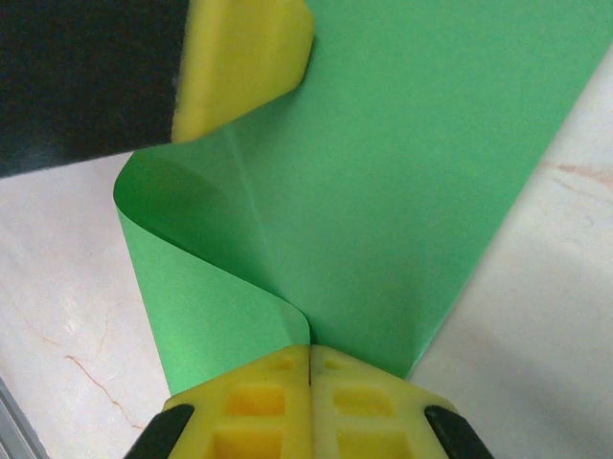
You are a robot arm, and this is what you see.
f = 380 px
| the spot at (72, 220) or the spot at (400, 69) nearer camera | the spot at (400, 69) |
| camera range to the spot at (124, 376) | 143 mm |
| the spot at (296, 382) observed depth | 72 mm |
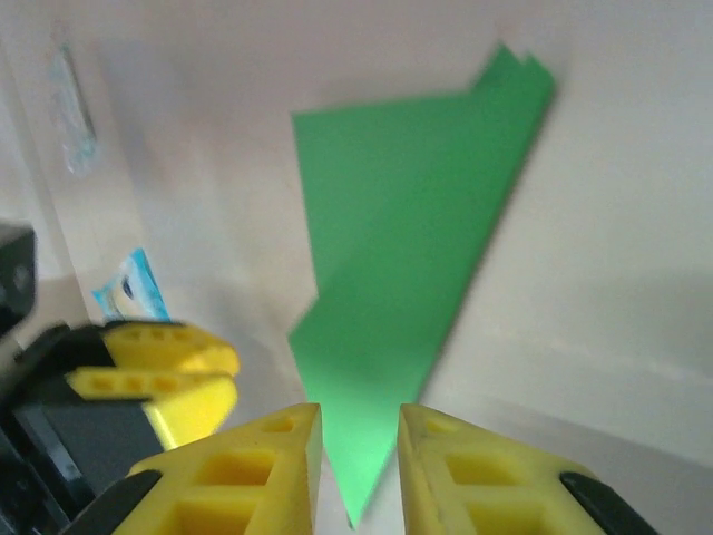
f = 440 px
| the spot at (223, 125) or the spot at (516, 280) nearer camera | the spot at (516, 280) |
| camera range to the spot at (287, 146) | 181 mm |
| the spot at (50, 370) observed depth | 190 mm |
